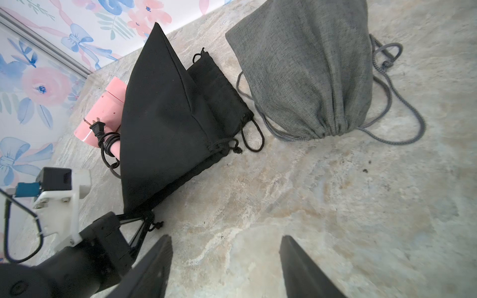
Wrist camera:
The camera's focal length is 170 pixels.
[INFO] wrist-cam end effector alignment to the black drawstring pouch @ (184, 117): 73 millimetres to the left and 10 millimetres up
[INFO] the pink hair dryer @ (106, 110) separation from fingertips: 430 millimetres
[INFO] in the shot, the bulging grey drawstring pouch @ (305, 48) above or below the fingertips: above
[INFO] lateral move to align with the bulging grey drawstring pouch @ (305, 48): 100 millimetres to the right
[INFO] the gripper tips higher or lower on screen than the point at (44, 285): higher
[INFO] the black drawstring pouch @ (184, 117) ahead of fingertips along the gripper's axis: 201 millimetres
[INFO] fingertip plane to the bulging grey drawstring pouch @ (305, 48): 189 millimetres
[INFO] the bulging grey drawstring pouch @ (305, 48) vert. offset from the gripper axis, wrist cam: 101 millimetres up
